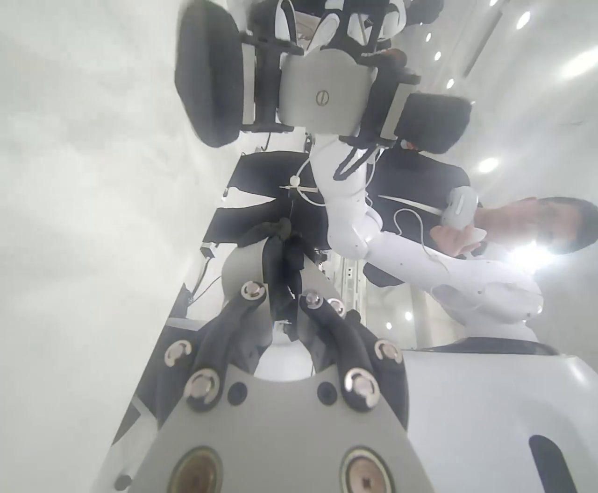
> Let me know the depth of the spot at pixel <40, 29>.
14.1 cm
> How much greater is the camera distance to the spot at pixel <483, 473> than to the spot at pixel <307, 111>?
8.3 cm
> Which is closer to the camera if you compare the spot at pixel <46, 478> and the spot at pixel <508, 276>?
the spot at pixel <46, 478>
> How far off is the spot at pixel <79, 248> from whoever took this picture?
18.1 cm
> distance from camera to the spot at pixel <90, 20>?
16.8 cm
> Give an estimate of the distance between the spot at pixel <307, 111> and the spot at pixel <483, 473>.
40.1 cm
